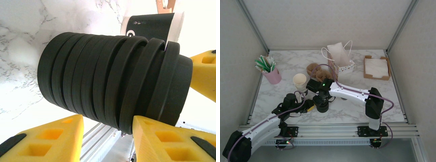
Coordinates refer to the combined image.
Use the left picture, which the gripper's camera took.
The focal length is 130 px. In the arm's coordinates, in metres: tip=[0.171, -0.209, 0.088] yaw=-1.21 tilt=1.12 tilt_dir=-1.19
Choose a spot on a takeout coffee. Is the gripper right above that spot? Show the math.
Takeout coffee: at (152, 27)
Where the gripper would land: (34, 93)
Gap right in the picture ≈ 0.201 m
Gap up in the picture ≈ 0.043 m
Picture right, in the arm's axes = (cos(yaw), sin(yaw)) = (cos(-1.21), sin(-1.21)) = (0.353, -0.936)
Picture up, in the arm's axes = (-sin(yaw), cos(yaw)) = (0.936, 0.353)
Move = gap right × picture right + gap up × picture up = 0.201 × (0.353, -0.936) + 0.043 × (0.936, 0.353) = (0.111, -0.173) m
New position = tip + move = (0.171, -0.209) + (0.111, -0.173) = (0.282, -0.382) m
Length of the move = √(0.111² + (-0.173)²) = 0.206 m
Lined up (within 0.02 m)? 0.206 ≥ 0.02, so no
